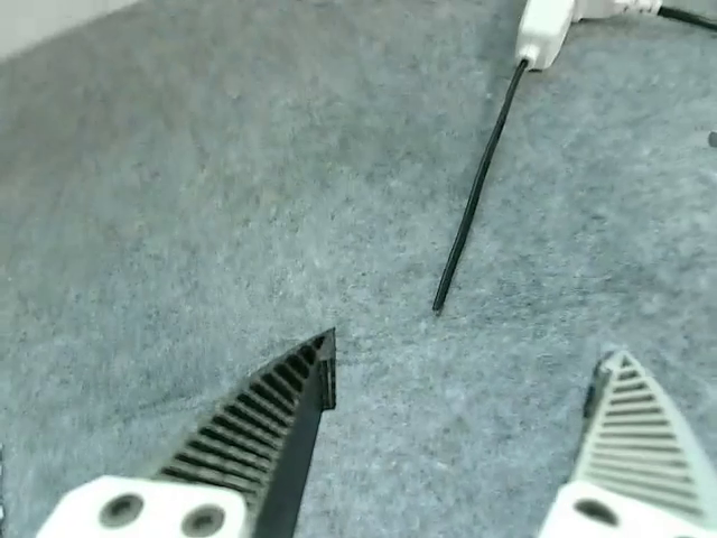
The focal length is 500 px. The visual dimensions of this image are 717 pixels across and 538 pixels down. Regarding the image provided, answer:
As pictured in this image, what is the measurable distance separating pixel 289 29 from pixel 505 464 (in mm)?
274

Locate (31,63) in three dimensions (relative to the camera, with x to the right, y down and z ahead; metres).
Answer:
(-0.242, -0.153, 0.376)

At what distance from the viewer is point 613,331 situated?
0.212 meters

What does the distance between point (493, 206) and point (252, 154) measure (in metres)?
0.140

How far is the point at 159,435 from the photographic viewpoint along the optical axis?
0.823 ft

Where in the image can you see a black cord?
(475,189)

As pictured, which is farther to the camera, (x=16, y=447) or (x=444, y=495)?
(x=16, y=447)

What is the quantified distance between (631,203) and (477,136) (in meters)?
0.079

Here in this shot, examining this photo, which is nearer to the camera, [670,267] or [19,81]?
[670,267]

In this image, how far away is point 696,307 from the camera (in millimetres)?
207

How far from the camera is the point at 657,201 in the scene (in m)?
0.225

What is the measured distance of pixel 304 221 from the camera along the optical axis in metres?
0.269

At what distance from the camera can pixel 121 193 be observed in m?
0.309

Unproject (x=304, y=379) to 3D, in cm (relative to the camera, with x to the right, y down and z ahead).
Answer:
(-1.2, 2.5, 11.3)

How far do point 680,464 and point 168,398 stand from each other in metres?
0.230

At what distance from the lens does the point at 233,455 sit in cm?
8.9

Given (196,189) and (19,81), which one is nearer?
(196,189)

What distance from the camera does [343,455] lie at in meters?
0.224
